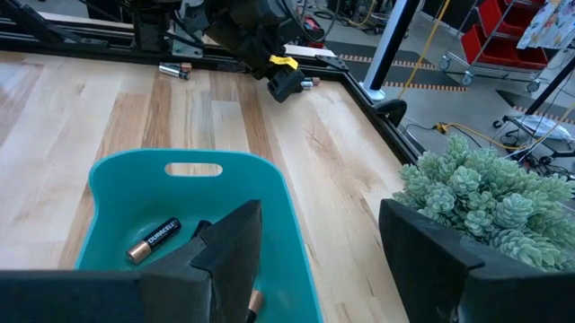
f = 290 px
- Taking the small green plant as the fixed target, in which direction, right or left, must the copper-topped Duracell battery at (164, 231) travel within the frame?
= right
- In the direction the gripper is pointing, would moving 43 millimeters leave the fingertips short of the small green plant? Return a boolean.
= True
